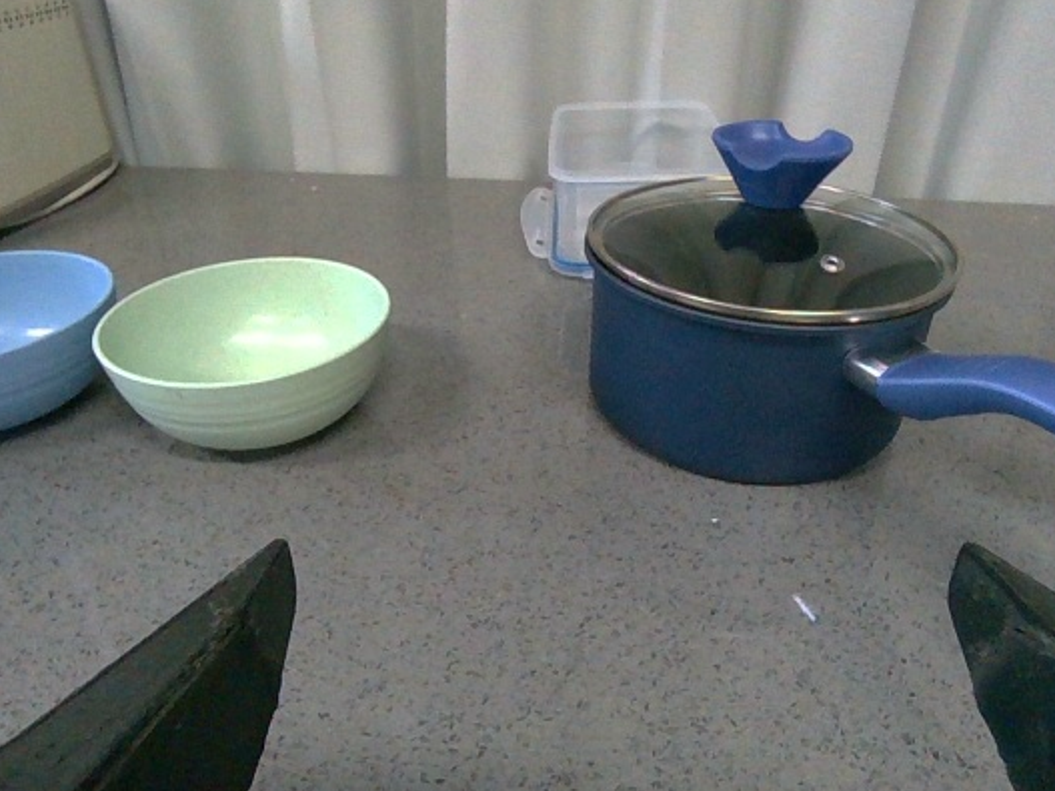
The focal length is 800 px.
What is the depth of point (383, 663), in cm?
27.3
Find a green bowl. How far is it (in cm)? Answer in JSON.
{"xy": [241, 355], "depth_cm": 43.2}
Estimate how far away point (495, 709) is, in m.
0.26
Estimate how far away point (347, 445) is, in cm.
38.4
